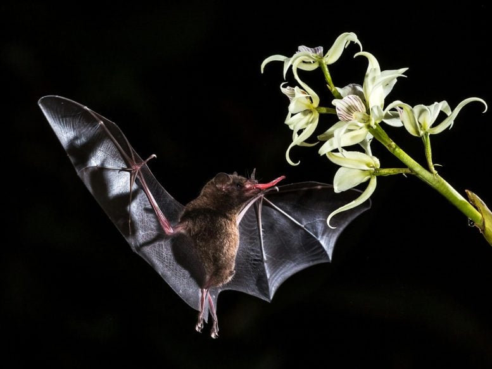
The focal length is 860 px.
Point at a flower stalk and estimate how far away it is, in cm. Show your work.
Pixel: (369, 127)
Edge pixels: (272, 55), (491, 216)
Size in the image = √((491 − 272)² + (216 − 55)²) = 272 px
Real size ≈ 12.5 cm
Distance = focal length × real size ÷ size in the image = 860 × 12.5 ÷ 272 = 39.5 cm
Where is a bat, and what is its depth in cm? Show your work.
Pixel: (210, 222)
Edge pixels: (38, 103), (329, 260)
Size in the image = √((329 − 38)² + (260 − 103)²) = 331 px
Real size ≈ 18.3 cm
Distance = focal length × real size ÷ size in the image = 860 × 18.3 ÷ 331 = 47.5 cm
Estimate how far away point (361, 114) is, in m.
0.39
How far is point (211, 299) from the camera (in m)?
0.49
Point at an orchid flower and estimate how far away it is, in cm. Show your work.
Pixel: (362, 107)
Edge pixels: (324, 154), (403, 68)
Size in the image = √((403 − 324)² + (154 − 68)²) = 117 px
Real size ≈ 5.3 cm
Distance = focal length × real size ÷ size in the image = 860 × 5.3 ÷ 117 = 39.0 cm
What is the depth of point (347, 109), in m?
0.39
